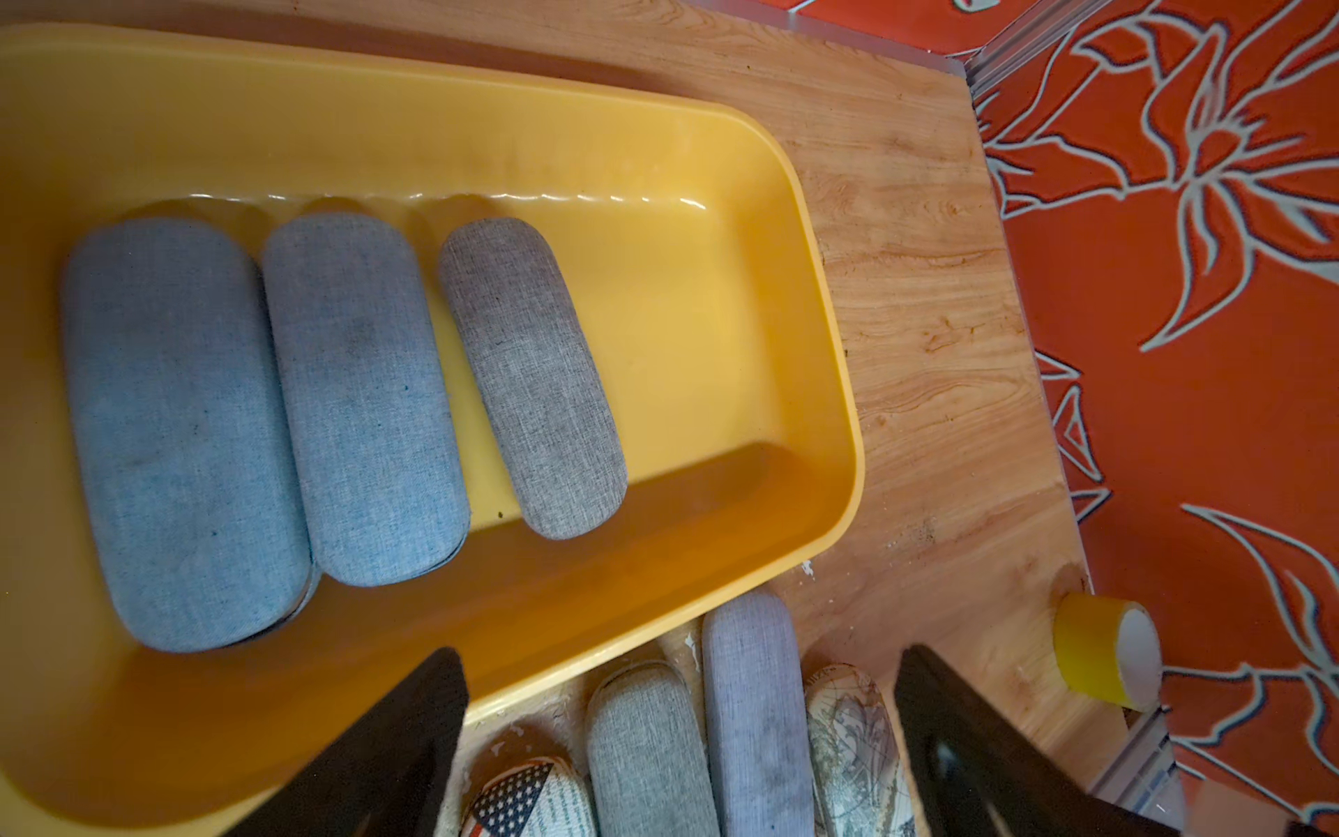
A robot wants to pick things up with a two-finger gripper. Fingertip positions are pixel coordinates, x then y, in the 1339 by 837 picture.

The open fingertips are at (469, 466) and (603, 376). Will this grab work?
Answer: Yes

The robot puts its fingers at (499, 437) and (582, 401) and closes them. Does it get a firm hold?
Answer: No

